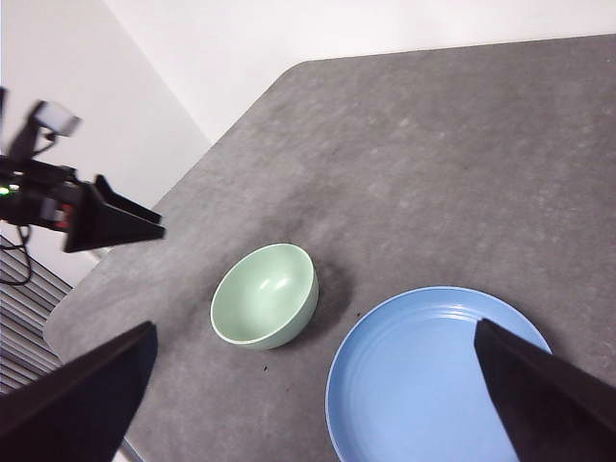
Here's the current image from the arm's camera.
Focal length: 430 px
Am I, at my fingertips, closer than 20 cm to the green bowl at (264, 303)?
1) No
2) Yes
1)
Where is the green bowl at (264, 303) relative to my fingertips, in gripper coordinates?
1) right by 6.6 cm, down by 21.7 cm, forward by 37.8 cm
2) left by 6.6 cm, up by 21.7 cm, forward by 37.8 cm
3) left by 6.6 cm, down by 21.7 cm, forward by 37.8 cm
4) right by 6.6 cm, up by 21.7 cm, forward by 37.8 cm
3)
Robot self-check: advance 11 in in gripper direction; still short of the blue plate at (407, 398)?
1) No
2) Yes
1)
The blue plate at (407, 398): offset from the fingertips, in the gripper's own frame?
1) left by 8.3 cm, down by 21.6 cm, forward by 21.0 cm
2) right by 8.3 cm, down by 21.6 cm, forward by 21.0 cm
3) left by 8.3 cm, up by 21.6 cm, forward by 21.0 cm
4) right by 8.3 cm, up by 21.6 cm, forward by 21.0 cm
2)
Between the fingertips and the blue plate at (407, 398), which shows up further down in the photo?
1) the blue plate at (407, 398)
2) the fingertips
1)
